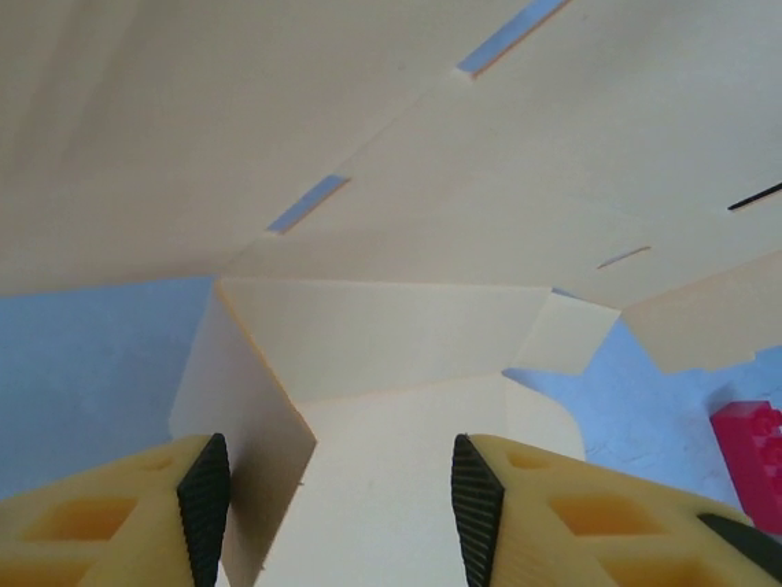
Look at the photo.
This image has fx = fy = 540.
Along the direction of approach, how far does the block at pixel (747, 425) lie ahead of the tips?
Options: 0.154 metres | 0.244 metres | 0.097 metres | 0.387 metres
0.154 metres
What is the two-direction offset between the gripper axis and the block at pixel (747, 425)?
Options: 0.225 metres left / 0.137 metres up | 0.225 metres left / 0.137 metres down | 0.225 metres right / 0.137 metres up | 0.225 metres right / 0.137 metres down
0.225 metres right / 0.137 metres down
